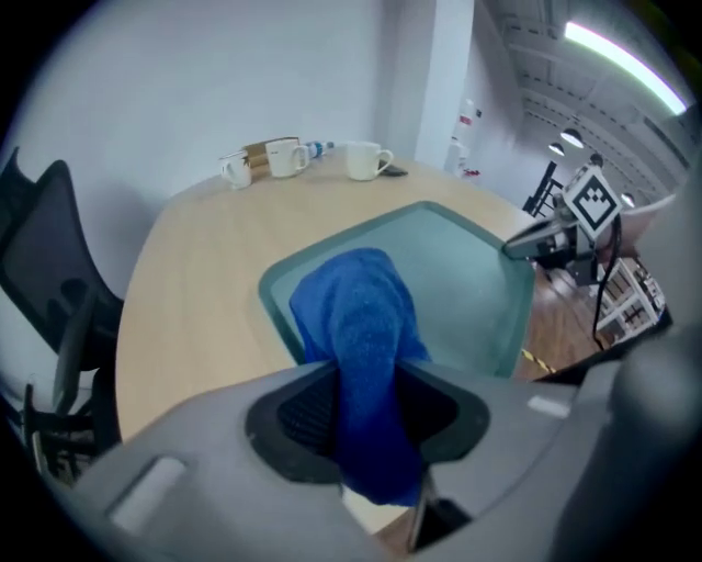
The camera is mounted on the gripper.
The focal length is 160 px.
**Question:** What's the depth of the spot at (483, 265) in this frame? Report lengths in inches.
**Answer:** 8.0 in from the camera.

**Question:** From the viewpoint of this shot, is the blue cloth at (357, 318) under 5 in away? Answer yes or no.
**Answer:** Yes

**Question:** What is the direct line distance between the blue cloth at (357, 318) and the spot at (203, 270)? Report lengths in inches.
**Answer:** 8.8 in

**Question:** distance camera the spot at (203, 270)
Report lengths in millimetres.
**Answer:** Looks like 176 mm.

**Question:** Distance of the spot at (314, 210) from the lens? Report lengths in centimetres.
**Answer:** It's about 27.5 cm away.

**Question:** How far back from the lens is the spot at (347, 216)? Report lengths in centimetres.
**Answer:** Its depth is about 26.3 cm.

